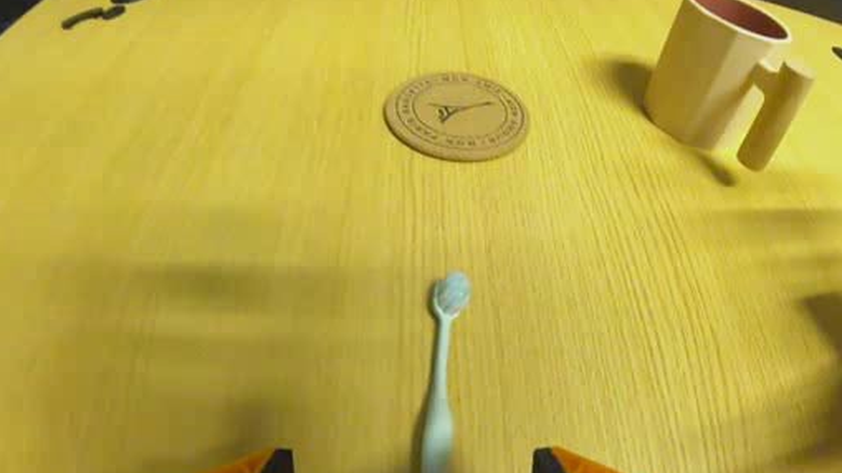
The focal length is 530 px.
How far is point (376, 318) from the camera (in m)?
0.22
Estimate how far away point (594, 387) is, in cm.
20.6
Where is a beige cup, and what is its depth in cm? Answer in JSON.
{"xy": [725, 50], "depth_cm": 26.5}
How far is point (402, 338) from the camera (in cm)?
21.6
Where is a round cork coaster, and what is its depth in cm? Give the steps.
Pixel: (454, 111)
Endpoints: (386, 116), (526, 116)
Size in the image = 526 - 386 = 140 px
True size ≈ 8.8 cm
Depth = focal length * true size / size in the image = 530 * 8.8 / 140 = 33.3 cm
